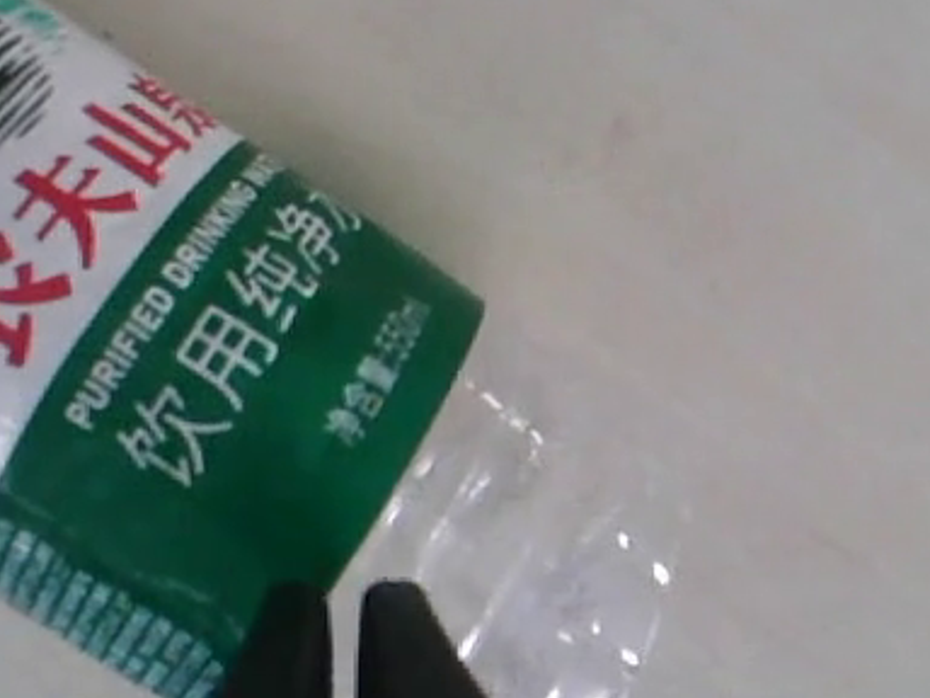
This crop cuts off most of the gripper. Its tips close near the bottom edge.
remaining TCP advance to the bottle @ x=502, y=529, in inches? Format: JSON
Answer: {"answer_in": 2.7}
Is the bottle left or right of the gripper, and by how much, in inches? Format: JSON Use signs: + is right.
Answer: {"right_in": 1.0}
